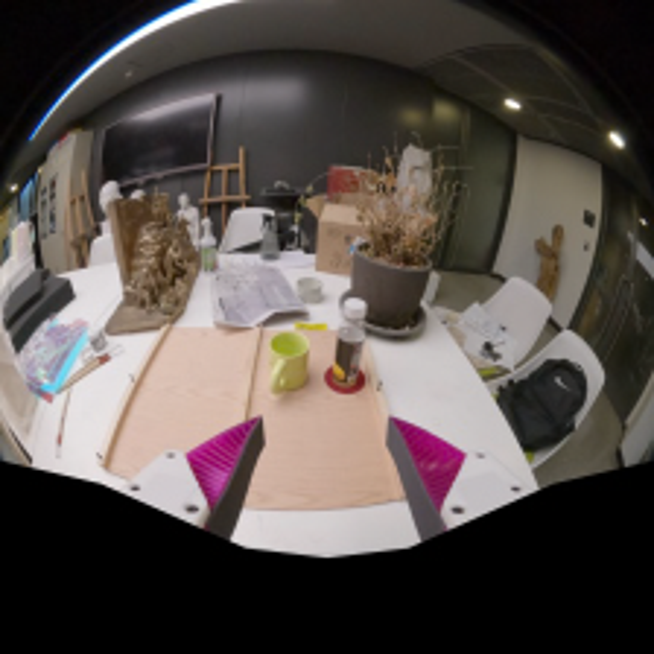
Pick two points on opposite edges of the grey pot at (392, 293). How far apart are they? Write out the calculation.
Actual size: about 19.2 cm
Edge pixels: (350, 283), (418, 299)
Size in the image = sqrt((418 - 350)^2 + (299 - 283)^2) = 70 px
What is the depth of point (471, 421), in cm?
46.9
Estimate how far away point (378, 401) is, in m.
0.49
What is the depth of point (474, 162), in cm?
245.7
